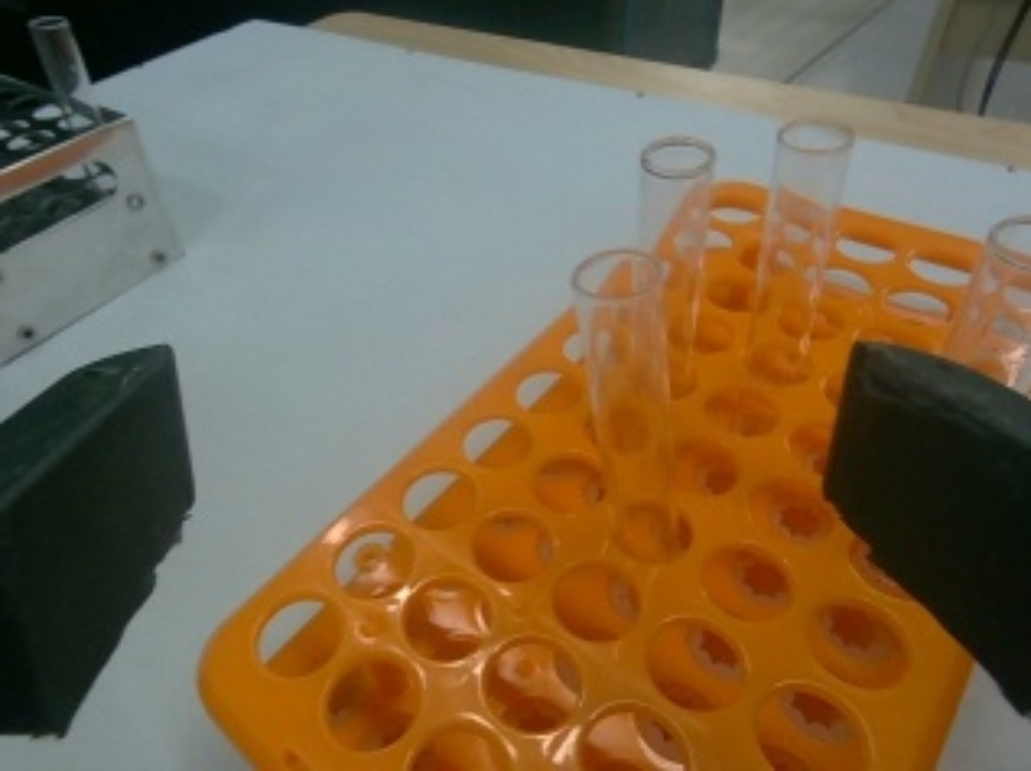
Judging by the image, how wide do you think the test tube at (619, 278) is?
1.4 cm
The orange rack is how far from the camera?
14.7 cm
